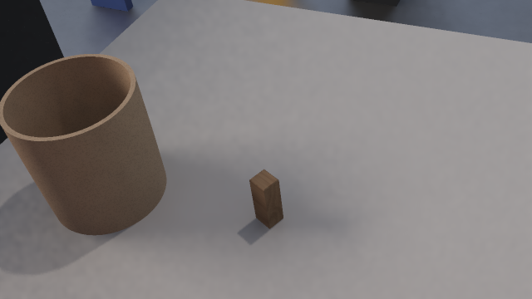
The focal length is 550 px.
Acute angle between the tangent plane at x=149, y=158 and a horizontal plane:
89 deg
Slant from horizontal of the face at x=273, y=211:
90 deg
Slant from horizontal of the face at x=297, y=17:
0 deg
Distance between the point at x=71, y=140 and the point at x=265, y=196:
0.173 m
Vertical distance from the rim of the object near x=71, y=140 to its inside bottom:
0.127 m
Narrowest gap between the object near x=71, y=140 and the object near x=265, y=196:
0.104 m
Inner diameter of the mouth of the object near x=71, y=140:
0.115 m
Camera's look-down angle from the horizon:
44 deg
